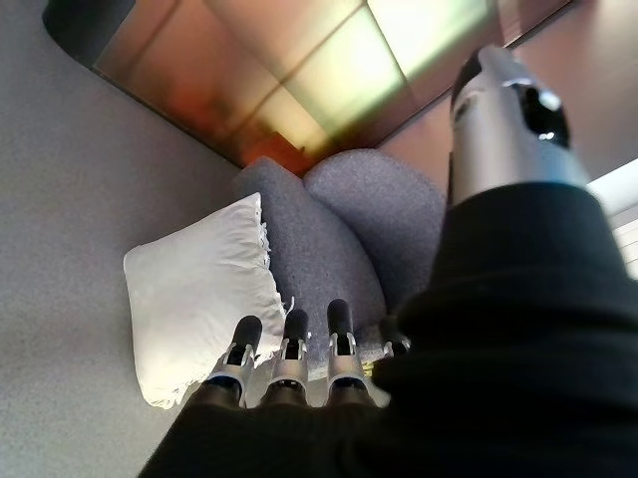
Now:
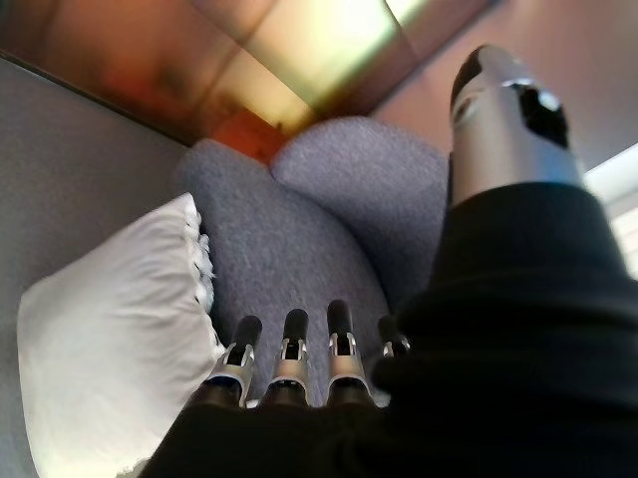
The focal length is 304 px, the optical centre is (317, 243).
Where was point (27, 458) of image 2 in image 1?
[127, 368]
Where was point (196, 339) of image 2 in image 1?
[266, 284]
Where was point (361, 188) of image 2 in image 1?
[369, 203]
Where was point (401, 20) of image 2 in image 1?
[407, 75]
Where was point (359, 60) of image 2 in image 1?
[372, 103]
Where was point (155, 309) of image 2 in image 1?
[241, 262]
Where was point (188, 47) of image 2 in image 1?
[242, 83]
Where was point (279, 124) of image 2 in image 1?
[303, 148]
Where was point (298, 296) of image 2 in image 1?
[326, 273]
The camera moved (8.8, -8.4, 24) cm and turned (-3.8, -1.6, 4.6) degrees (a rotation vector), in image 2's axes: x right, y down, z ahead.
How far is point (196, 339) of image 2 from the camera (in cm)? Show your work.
Match in image 1: (266, 284)
Lens distortion: small
Corrected for the turn = (266, 284) rotated by (3.8, 1.6, -4.6) degrees = (278, 267)
Parallax in x = 278 − 196 = 82 px
Pixels from centre = 278 − 317 = -39 px
Depth = (focal length × move right − pixels from centre × move ahead) ÷ parallax = (304 × 8.8 − (-39) × 24) ÷ 82 = (2675.2 − (-936)) ÷ 82 = 3611.2 ÷ 82 = 44.0 cm
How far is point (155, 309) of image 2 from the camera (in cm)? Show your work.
Match in image 1: (241, 262)
Lens distortion: small
Corrected for the turn = (241, 262) rotated by (3.8, 1.6, -4.6) degrees = (251, 247)
Parallax in x = 251 − 155 = 96 px
Pixels from centre = 251 − 317 = -66 px
Depth = (focal length × move right − pixels from centre × move ahead) ÷ parallax = (304 × 8.8 − (-66) × 24) ÷ 96 = (2675.2 − (-1584)) ÷ 96 = 4259.2 ÷ 96 = 44.4 cm
